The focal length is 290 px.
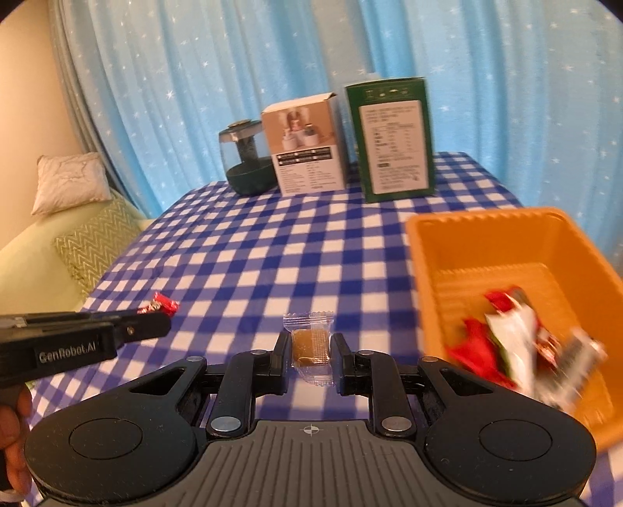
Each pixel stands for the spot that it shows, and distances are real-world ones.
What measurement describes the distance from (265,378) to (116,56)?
145.4 cm

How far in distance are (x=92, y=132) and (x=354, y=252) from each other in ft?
5.033

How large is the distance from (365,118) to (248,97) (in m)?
0.554

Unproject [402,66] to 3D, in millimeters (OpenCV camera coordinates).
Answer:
(240, -533, 601)

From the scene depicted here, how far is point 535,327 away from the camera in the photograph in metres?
0.192

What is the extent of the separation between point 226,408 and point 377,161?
446 millimetres

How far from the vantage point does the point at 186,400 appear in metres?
0.068

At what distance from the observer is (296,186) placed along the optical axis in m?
0.574

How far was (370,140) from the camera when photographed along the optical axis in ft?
1.369

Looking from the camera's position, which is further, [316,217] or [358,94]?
[316,217]

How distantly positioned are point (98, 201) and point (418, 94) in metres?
1.398

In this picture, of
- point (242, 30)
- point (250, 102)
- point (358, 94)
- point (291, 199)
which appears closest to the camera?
point (358, 94)

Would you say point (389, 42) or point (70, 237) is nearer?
point (389, 42)

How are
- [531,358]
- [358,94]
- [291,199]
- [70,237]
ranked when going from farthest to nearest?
1. [70,237]
2. [291,199]
3. [358,94]
4. [531,358]

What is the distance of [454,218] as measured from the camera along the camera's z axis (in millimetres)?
289

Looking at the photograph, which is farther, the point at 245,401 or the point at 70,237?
the point at 70,237

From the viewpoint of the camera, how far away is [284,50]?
659 millimetres

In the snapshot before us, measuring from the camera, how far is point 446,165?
55.9 cm

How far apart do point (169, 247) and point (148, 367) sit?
0.286m

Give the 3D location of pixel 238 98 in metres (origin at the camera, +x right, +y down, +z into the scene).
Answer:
(-0.228, -0.540, 0.786)

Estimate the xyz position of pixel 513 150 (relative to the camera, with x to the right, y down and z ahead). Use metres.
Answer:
(0.542, -0.319, 0.593)

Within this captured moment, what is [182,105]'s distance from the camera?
0.873 metres

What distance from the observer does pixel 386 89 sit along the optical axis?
36.3cm
